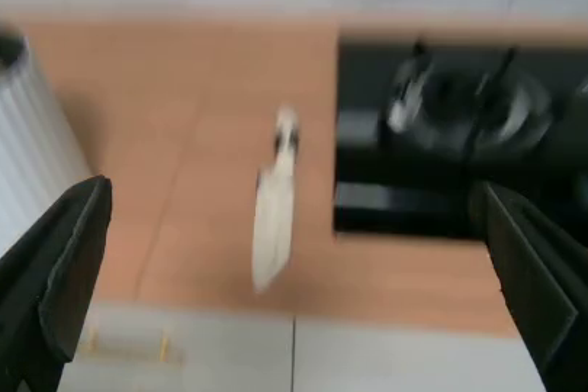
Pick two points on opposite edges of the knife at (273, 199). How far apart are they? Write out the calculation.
Physical size ≈ 4.5 cm
Opposite edges: (255, 198), (294, 201)
Size in the image = sqrt((294 - 255)^2 + (201 - 198)^2) = 39 px
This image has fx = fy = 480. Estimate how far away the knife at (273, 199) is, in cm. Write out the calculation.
Depth = focal length * physical size / size in the image = 480 * 4.5 / 39 = 55.4 cm
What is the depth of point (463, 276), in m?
0.49
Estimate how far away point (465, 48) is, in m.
0.73
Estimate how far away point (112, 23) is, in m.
0.83
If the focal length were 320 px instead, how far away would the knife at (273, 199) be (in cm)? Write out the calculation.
Depth = focal length * physical size / size in the image = 320 * 4.5 / 39 = 36.9 cm
